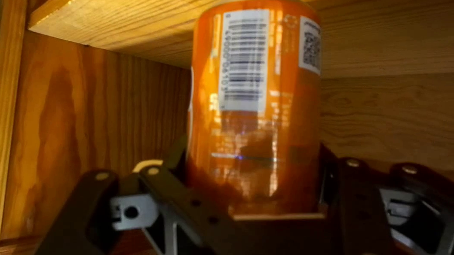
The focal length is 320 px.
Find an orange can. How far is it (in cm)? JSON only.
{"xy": [253, 116], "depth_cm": 11.9}
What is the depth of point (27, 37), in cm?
38.5
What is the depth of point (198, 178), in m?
0.127
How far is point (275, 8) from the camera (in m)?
0.122
